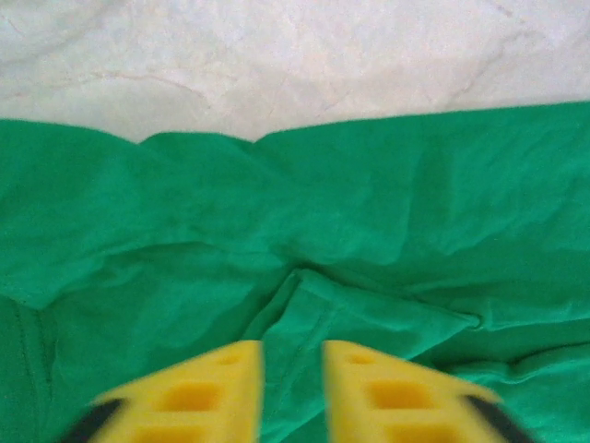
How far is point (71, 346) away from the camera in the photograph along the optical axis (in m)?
0.156

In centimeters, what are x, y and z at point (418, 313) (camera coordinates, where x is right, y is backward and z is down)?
(6.0, -16.9, 4.2)

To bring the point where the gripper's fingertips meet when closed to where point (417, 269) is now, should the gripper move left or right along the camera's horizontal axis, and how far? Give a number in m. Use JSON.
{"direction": "right", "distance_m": 0.060}

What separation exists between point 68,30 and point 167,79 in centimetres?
4.8

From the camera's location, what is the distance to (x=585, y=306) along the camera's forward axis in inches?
7.30

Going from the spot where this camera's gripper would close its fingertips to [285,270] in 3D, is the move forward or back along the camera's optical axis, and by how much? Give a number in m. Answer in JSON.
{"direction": "forward", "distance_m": 0.072}

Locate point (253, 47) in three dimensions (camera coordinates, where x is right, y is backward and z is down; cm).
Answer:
(-1.7, -17.1, -8.3)

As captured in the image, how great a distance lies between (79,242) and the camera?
15.0cm

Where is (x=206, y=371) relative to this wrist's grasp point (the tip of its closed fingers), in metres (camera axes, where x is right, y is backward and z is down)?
(-0.018, 0.020, -0.005)

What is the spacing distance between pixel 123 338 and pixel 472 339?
0.166 m

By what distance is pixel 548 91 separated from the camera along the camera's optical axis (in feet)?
0.620

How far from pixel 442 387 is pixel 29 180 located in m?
0.169

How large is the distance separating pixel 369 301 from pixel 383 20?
0.448 ft

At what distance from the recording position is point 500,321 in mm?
176

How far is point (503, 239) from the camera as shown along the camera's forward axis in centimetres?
17.8

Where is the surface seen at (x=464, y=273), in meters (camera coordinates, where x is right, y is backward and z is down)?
(0.084, -0.174, 0.025)

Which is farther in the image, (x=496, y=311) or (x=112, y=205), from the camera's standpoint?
(x=496, y=311)

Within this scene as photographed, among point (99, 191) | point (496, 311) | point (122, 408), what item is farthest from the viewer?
point (496, 311)

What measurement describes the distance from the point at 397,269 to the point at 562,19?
0.523ft

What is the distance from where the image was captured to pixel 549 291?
0.594ft

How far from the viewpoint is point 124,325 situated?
0.514ft

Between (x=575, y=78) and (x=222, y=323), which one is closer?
(x=222, y=323)

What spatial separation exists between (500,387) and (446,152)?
121 mm

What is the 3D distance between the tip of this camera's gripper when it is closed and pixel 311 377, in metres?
0.083

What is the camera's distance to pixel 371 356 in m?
0.080

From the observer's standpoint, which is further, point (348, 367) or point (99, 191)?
point (99, 191)

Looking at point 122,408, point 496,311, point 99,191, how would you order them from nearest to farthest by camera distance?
1. point 122,408
2. point 99,191
3. point 496,311
